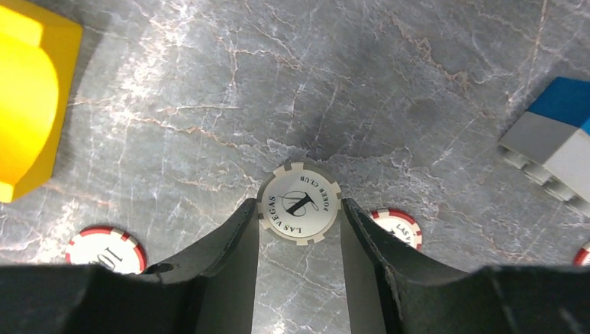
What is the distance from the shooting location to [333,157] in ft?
0.524

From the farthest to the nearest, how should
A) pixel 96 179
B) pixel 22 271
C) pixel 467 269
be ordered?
pixel 467 269 > pixel 96 179 > pixel 22 271

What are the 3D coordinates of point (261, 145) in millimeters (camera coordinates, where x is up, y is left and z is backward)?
(10, 16, -157)

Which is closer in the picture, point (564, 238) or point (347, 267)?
point (347, 267)

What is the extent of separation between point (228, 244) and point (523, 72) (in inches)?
5.86

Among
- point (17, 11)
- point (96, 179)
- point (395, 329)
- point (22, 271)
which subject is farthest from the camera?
point (96, 179)

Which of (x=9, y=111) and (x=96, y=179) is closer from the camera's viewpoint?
(x=9, y=111)

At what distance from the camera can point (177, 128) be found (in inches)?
6.02

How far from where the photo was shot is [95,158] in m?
0.157

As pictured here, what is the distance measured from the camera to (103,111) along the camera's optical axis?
149 millimetres

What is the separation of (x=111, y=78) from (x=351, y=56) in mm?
105

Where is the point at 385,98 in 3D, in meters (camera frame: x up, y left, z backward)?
(0.031, -0.041, -0.150)

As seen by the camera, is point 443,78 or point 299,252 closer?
point 443,78

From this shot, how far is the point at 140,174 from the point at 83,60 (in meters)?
0.055

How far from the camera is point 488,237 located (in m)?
0.180

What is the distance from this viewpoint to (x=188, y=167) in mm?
160

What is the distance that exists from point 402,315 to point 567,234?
18.6cm

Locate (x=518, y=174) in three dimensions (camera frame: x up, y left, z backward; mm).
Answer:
(-4, -115, -165)

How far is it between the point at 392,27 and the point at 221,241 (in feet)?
0.364

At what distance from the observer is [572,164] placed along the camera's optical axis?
12.9 centimetres

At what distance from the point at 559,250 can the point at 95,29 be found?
261 mm

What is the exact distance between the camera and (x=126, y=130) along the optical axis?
153 mm

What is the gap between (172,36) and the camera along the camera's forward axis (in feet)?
0.453
